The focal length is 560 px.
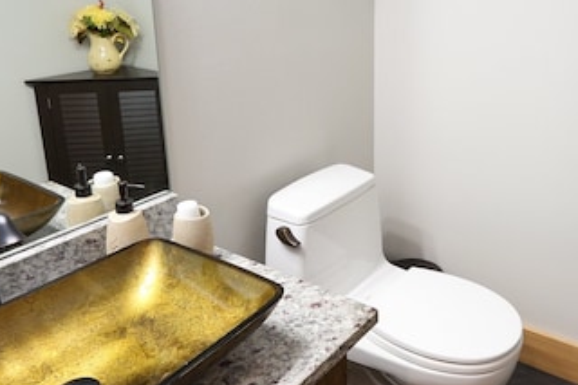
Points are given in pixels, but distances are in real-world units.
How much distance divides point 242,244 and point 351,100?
66 cm

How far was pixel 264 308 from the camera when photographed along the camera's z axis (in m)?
0.96

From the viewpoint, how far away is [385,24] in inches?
78.3

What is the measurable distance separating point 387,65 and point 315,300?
1.20 metres

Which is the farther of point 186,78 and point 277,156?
point 277,156

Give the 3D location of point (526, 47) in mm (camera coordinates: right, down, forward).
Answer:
(768, -465, 1675)

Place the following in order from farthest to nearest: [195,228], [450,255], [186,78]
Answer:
[450,255]
[186,78]
[195,228]

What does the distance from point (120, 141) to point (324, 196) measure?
610 mm

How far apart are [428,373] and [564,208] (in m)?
0.74

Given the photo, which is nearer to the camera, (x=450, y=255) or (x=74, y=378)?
(x=74, y=378)

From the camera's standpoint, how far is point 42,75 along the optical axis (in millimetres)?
1159

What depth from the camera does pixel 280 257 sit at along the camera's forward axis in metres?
1.67

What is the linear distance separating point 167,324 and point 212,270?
122 mm

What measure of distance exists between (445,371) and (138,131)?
0.98m

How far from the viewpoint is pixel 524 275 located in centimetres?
198

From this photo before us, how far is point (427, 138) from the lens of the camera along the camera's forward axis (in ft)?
6.70

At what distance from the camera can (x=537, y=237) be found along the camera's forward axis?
6.20ft

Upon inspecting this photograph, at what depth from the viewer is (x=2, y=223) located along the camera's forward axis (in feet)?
3.03

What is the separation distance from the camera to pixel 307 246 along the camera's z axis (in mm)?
1636

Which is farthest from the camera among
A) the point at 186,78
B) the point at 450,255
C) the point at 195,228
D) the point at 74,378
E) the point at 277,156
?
the point at 450,255

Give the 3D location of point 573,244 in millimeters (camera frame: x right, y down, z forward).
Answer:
(969, 182, 1810)

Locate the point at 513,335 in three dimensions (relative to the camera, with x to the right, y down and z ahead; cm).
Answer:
(63, 40, 153)

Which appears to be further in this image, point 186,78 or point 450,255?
point 450,255
